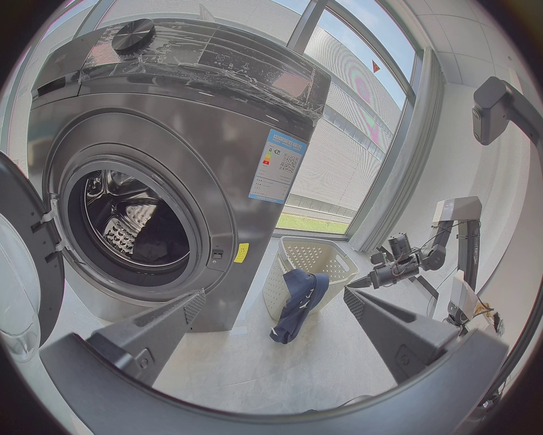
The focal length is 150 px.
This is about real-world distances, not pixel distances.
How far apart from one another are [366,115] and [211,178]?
1590 millimetres

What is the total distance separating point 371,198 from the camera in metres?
1.518

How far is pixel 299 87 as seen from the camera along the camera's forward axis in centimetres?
16.0

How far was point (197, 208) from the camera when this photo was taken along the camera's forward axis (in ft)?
0.732

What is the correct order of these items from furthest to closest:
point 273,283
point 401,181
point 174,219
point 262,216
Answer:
point 401,181 → point 273,283 → point 174,219 → point 262,216

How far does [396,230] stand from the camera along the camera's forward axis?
162.5 centimetres

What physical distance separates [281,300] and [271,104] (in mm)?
636

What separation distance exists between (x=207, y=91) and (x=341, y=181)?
1.480 m

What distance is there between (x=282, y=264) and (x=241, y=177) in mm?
438

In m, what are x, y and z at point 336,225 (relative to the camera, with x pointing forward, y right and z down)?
(1.710, 0.799, 0.109)

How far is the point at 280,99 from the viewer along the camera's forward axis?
6.30 inches

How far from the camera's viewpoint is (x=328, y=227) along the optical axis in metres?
1.660

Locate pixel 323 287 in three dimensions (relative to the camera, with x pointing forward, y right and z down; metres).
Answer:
(0.460, 0.178, 0.244)

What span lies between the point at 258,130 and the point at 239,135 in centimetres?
2.7

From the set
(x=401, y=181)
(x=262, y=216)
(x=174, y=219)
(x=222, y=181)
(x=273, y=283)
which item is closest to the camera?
(x=222, y=181)

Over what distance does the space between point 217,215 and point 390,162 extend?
73.76 inches

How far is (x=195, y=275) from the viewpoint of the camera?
0.293m

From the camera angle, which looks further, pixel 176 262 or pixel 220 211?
pixel 176 262

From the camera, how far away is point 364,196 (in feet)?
5.228

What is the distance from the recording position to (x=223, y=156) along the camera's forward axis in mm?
188

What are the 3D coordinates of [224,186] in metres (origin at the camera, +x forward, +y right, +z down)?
(0.211, -0.070, -0.046)

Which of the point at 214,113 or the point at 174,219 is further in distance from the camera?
the point at 174,219
